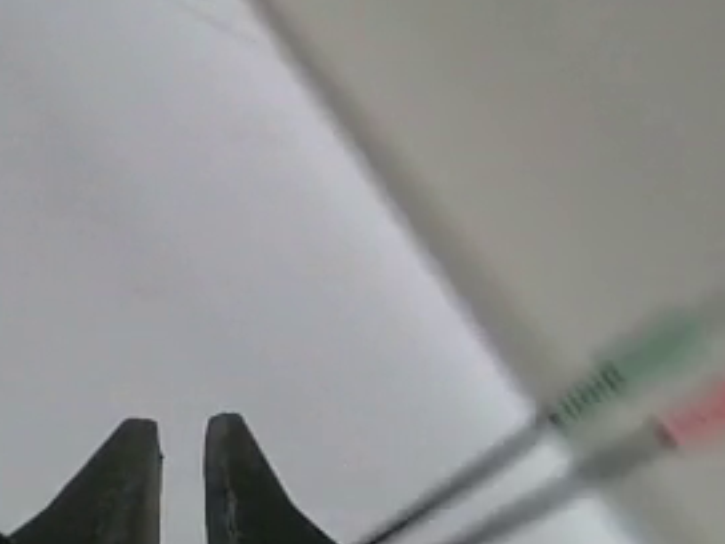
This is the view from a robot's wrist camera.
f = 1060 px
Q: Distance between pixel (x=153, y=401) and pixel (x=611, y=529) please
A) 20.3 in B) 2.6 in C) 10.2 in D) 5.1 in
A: C
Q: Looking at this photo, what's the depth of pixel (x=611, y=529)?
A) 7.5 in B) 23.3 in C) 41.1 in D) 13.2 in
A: B
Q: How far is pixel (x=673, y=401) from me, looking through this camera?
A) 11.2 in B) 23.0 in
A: B
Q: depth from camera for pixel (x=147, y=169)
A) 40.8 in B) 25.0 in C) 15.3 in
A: B
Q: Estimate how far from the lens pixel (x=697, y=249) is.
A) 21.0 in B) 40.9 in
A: A
